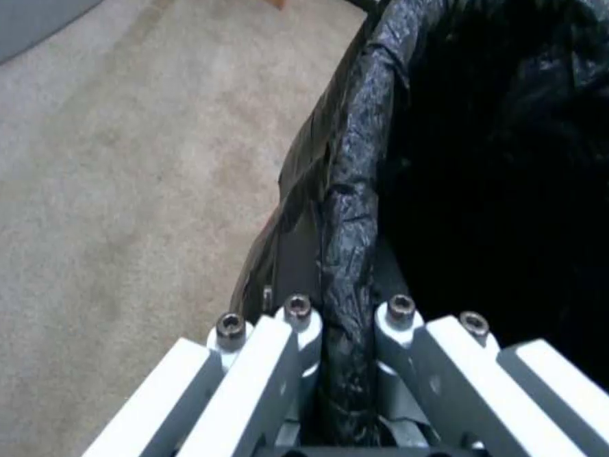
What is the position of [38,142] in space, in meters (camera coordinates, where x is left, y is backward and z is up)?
(0.406, -0.498, 0.098)

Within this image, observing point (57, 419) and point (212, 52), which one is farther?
point (212, 52)

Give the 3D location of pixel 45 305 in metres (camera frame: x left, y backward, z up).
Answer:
(0.310, -0.391, -0.069)

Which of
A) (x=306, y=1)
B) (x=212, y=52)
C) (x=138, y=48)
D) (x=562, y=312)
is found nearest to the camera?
(x=562, y=312)

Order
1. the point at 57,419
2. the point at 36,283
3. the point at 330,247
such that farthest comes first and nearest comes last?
1. the point at 36,283
2. the point at 57,419
3. the point at 330,247

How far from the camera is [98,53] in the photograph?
65.1 centimetres

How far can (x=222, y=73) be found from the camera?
30.42 inches

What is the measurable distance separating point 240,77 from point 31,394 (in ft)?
2.030

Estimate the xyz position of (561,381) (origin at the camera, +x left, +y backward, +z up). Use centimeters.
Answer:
(-5.2, -6.8, -2.3)

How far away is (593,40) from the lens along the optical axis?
0.499ft

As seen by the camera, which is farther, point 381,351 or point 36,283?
point 36,283

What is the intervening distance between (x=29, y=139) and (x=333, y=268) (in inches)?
23.43

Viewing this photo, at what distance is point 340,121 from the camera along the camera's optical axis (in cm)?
10.9

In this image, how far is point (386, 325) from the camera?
87 millimetres

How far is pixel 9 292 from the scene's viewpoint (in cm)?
38.3

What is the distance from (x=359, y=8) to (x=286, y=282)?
143.9cm

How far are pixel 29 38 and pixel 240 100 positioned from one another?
1.265 ft

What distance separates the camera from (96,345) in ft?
1.281

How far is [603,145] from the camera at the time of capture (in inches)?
6.81

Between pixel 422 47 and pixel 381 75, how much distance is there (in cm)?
2.9

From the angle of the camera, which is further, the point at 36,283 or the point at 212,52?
the point at 212,52

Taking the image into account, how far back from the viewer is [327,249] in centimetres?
9.6

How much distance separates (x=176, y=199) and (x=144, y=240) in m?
0.082
